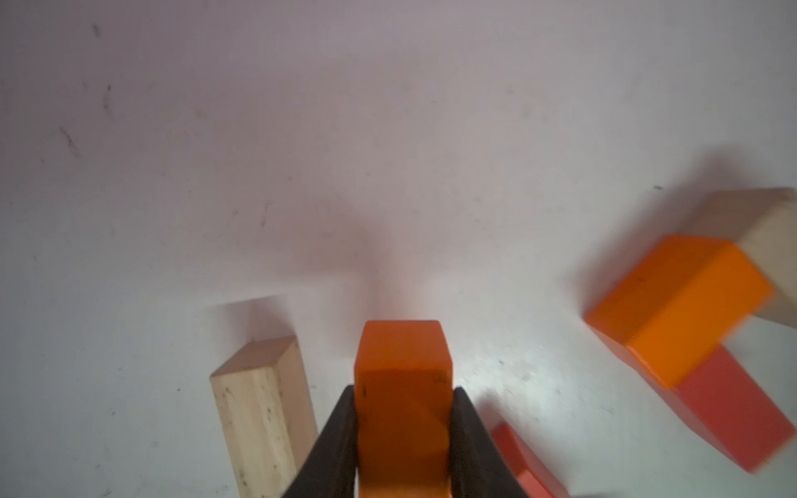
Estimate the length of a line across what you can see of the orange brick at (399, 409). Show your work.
Physical size: about 2.6 cm
Opposite edges: (356, 409), (451, 409)
Size in the image = 451 - 356 = 95 px
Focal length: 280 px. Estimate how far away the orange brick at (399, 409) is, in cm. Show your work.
Depth = focal length * physical size / size in the image = 280 * 2.6 / 95 = 7.7 cm
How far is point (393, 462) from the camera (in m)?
0.077
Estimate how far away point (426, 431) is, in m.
0.077
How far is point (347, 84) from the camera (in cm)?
13.6
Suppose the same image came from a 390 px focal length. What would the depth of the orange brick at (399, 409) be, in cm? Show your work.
Depth = focal length * physical size / size in the image = 390 * 2.6 / 95 = 10.7 cm
